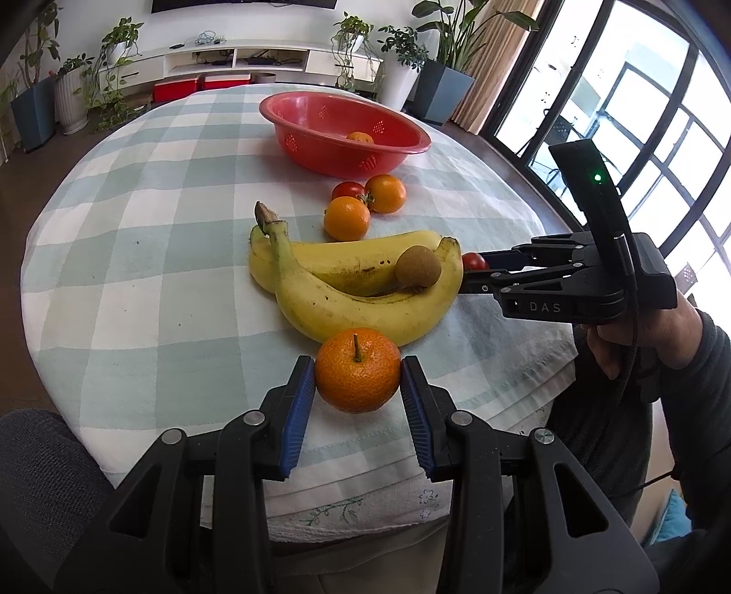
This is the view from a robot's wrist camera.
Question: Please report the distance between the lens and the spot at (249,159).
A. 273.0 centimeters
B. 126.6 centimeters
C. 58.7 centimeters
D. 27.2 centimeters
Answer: D. 27.2 centimeters

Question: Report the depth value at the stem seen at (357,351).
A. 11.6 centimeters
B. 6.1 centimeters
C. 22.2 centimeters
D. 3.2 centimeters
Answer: A. 11.6 centimeters

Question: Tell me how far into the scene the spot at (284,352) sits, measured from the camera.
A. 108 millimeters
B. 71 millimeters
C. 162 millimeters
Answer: C. 162 millimeters

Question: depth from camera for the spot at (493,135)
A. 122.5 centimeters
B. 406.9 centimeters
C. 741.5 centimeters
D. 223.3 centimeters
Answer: D. 223.3 centimeters

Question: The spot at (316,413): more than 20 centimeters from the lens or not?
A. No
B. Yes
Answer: A. No

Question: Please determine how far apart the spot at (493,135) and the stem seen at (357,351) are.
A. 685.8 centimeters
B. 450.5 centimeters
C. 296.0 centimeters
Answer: C. 296.0 centimeters

